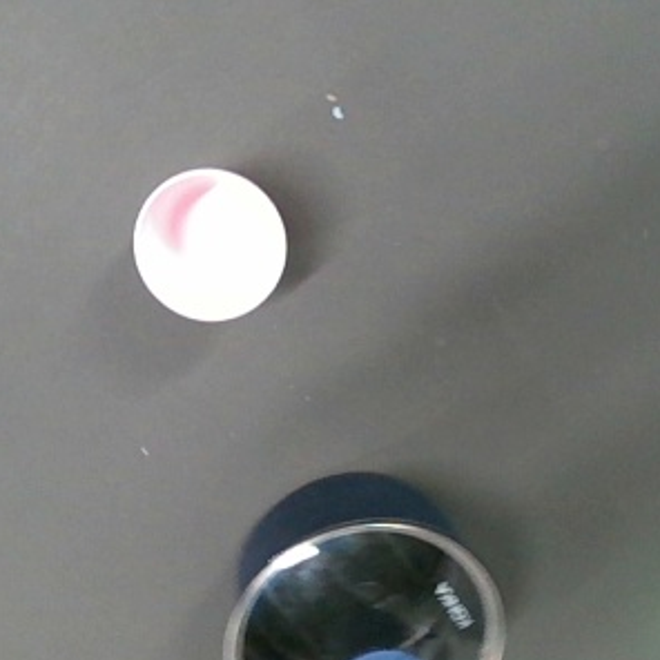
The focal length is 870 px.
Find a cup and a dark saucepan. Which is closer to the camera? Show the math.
Cup: at (210, 246), depth ~ 47.4 cm
Dark saucepan: at (362, 634), depth ~ 53.0 cm
Comparison: 47.4 < 53.0
Closer: cup
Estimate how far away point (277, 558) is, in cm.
50.5
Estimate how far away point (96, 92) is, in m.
0.480
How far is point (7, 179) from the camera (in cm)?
48.9
